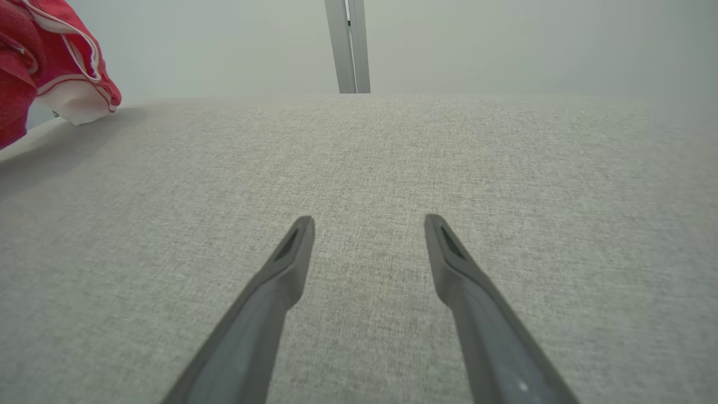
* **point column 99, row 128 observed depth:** 305 mm
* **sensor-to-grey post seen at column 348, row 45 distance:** 565 mm
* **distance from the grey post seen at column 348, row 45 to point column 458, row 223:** 544 mm
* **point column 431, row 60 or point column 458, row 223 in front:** point column 458, row 223
